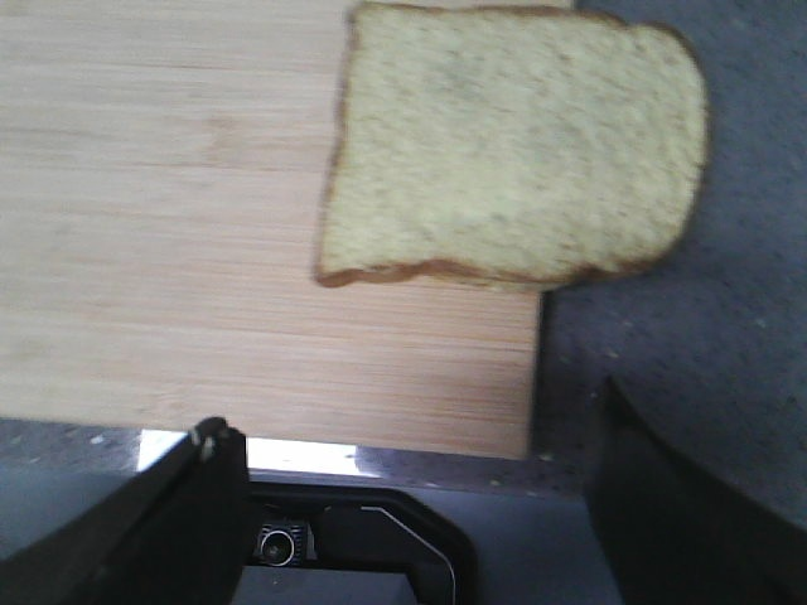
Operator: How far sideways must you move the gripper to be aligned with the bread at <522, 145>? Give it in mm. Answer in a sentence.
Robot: Relative to the jaws, the side-to-side position of the bread at <522, 145> is 43 millimetres to the right.
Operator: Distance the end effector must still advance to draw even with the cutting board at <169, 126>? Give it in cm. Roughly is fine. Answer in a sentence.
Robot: Counting only the direction the gripper points, the cutting board at <169, 126> is ahead of the jaw tips by 19 centimetres.
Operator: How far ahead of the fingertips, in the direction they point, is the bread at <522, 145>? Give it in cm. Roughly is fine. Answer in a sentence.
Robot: The forward offset of the bread at <522, 145> from the gripper's fingertips along the approach axis is 15 centimetres.
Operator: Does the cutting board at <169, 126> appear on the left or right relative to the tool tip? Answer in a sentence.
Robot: To reach the cutting board at <169, 126>, the hand has to go left.
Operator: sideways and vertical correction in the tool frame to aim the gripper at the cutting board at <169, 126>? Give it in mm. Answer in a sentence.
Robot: Aligning the claw with the cutting board at <169, 126> in the end effector's frame takes 107 millimetres to the left and 41 millimetres up.
